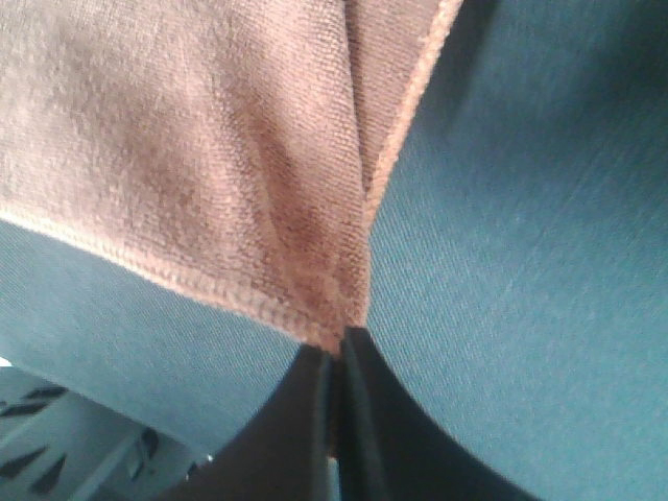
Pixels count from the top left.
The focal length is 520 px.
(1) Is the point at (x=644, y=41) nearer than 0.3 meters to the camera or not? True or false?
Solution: True
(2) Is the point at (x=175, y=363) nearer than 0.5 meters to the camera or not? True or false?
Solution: True
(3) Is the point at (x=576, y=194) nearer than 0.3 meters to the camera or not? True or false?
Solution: True
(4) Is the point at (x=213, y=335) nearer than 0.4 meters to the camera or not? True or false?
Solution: True
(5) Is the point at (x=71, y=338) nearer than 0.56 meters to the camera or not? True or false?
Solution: True
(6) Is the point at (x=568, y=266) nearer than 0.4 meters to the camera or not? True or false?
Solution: True
